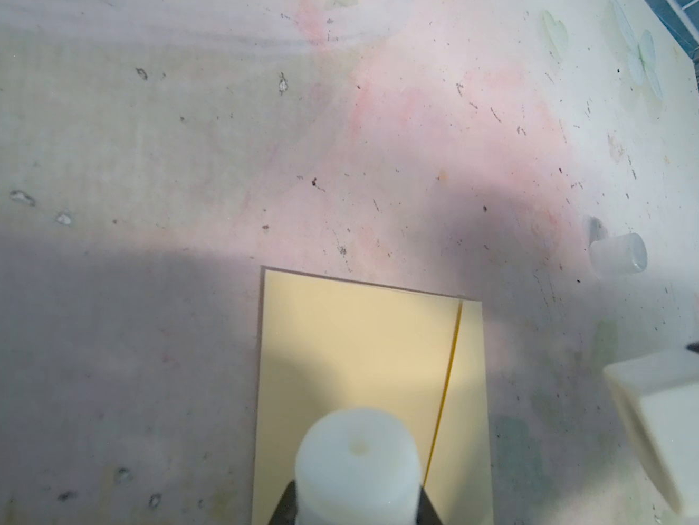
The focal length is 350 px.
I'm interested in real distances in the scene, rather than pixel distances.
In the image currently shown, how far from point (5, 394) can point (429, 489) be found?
5.44 inches

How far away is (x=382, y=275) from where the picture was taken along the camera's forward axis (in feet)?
0.483

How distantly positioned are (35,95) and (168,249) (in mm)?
49

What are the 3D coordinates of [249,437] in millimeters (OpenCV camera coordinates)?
(-31, 51, 107)

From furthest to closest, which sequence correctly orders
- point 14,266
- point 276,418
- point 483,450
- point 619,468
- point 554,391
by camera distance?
point 619,468
point 554,391
point 483,450
point 276,418
point 14,266

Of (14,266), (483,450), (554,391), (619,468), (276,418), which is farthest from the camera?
(619,468)

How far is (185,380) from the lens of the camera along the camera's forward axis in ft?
0.333

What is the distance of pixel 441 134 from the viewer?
0.613ft

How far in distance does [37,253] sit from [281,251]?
0.065m

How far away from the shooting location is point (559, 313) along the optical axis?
0.215 meters

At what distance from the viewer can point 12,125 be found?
3.70 inches

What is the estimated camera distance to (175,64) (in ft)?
0.394

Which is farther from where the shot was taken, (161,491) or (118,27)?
(118,27)

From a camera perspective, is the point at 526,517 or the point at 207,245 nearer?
the point at 207,245

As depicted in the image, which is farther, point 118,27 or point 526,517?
point 526,517

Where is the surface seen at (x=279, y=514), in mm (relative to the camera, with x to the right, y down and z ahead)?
(-16, 53, 75)

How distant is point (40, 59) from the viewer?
101 millimetres

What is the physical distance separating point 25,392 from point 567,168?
30.4 centimetres

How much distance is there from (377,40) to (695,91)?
56.7cm

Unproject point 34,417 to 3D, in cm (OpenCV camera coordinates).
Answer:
(-7.6, 3.5, 8.3)

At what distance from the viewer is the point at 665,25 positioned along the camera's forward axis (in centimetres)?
46.5

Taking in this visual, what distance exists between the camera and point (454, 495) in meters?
0.143

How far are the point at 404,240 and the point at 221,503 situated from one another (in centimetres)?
11.3
